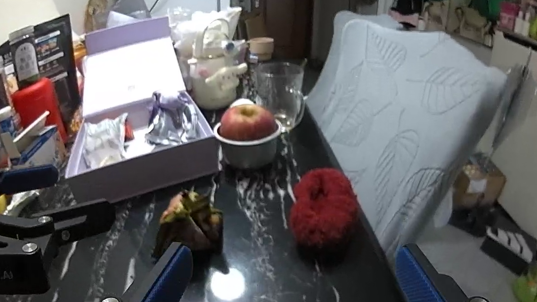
To crop this photo so the white teapot stays in but the scrunchie is cut off, which side should I trim from, left or right?
right

If the scrunchie and the pouch were packed into a tray keeping their left-to-right order from the photo, which end would the pouch go in, right or left?
left

